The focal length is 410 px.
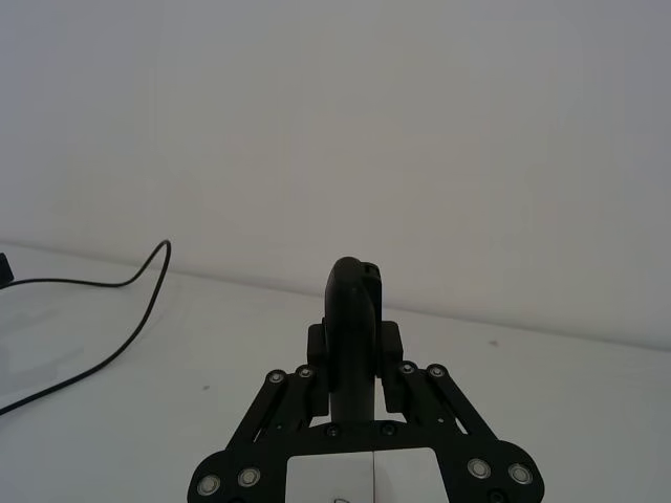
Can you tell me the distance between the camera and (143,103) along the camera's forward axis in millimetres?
436

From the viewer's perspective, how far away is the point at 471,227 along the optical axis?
0.39 metres

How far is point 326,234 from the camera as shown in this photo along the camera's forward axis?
44.5 cm

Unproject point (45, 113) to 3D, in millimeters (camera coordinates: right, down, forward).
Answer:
(-333, -160, 472)

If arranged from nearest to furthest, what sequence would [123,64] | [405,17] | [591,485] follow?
[591,485] < [405,17] < [123,64]

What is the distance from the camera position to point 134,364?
34.4 cm

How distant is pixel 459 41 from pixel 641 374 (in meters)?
0.31

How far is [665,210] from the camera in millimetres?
343

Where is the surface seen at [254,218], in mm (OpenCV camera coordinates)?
(-89, -37, 460)

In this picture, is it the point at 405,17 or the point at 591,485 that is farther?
the point at 405,17

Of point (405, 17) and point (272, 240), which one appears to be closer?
point (405, 17)

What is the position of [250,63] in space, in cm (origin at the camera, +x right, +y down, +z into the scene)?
(-7.8, -17.6, 38.2)

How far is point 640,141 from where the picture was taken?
1.067 ft

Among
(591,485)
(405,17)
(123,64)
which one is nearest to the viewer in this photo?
(591,485)

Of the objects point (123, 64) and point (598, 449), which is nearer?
point (598, 449)

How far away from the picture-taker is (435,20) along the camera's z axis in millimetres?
327

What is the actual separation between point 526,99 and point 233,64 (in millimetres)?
263

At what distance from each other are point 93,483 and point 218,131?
12.65 inches

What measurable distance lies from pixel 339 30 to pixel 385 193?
0.15 m

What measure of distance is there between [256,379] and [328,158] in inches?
8.48

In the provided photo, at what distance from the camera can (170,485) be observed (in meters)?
0.26

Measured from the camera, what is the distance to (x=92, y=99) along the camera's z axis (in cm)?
44.8

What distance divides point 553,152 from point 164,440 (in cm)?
37.8
